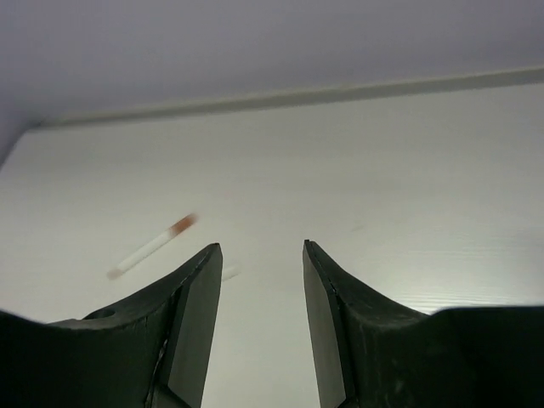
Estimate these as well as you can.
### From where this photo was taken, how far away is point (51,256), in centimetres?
Maybe 47.4 cm.

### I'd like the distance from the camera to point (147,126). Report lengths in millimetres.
564 mm from the camera.

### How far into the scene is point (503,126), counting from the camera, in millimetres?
I'd estimate 381 mm.

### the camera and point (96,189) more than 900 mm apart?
no

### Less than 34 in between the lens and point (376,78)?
yes

